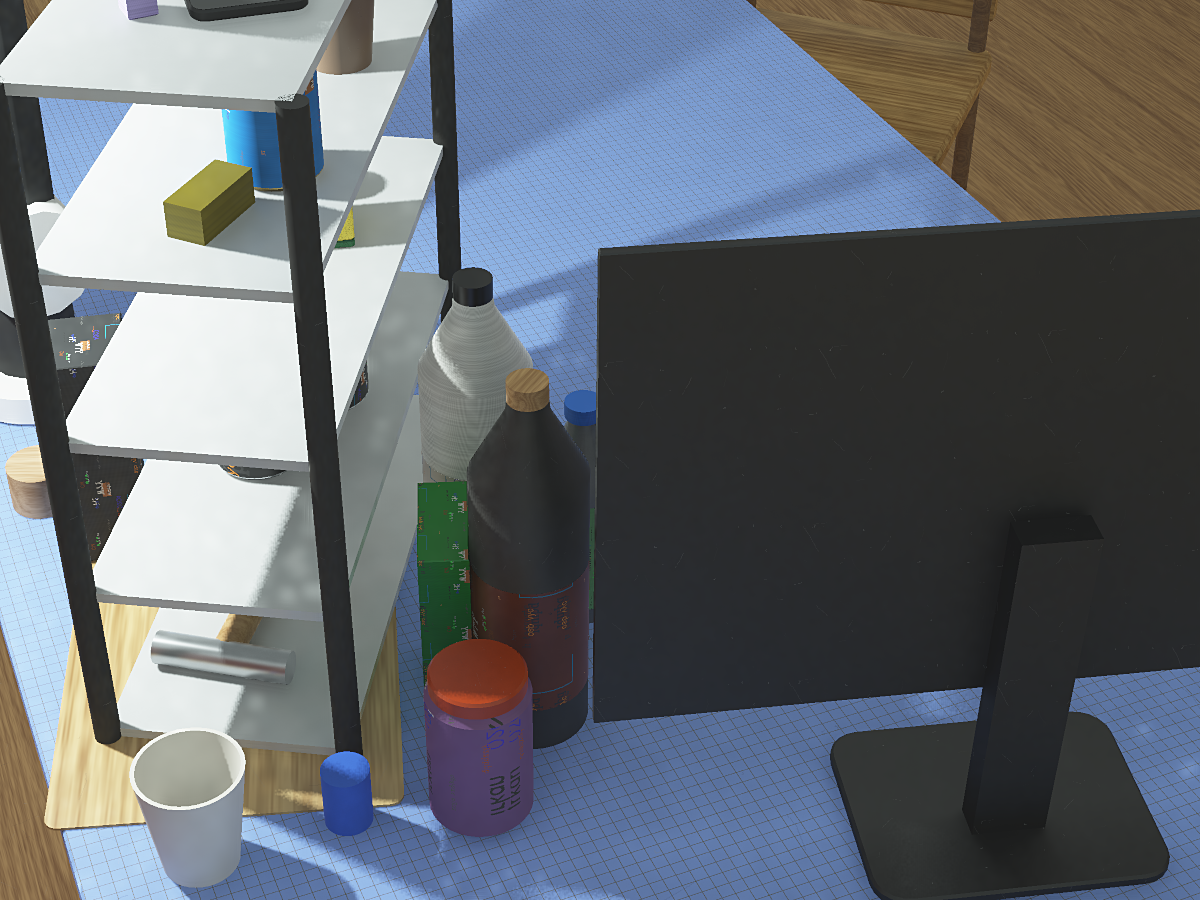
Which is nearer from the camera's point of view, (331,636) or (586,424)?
(331,636)

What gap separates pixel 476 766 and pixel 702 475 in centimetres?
29.8

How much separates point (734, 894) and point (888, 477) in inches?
13.40

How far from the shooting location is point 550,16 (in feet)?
8.523

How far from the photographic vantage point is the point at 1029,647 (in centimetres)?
136.5

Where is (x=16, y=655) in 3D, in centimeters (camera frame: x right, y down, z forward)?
(-46.7, 16.4, 162.6)

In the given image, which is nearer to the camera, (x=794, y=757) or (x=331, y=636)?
(x=331, y=636)

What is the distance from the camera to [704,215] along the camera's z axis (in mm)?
2198

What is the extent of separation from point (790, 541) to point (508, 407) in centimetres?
22.4

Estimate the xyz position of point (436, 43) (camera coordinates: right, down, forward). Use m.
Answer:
(-0.135, -0.335, 1.675)

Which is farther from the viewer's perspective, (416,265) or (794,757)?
(416,265)

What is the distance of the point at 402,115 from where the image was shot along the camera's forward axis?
7.795 feet

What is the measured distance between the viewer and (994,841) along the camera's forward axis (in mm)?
1465

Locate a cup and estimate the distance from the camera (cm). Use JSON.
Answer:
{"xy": [190, 780], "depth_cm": 145.2}

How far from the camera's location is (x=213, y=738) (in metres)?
1.433

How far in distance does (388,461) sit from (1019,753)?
1.746 feet

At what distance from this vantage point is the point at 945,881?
1435 mm

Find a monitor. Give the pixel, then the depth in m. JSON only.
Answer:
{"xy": [912, 517], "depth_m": 1.317}

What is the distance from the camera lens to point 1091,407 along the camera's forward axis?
4.210ft
